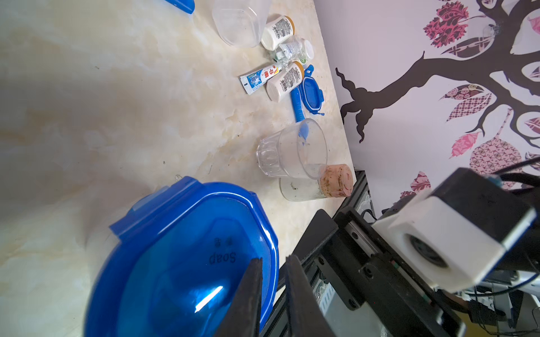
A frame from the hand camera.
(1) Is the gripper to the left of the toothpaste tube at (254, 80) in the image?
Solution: nope
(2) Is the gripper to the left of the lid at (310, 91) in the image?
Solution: yep
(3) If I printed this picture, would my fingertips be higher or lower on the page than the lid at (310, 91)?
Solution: lower
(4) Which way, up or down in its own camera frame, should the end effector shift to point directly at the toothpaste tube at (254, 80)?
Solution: up
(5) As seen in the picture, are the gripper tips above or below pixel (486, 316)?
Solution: above
